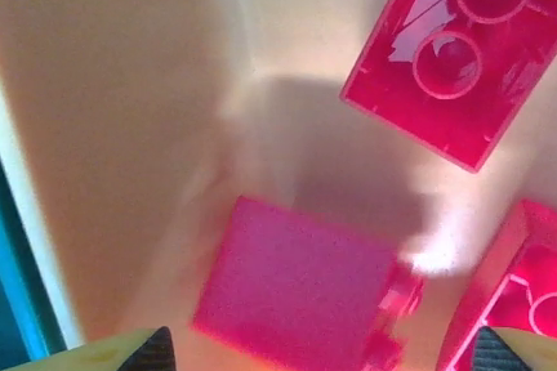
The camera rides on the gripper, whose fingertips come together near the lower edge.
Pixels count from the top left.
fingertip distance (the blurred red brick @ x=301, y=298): 2.2 cm
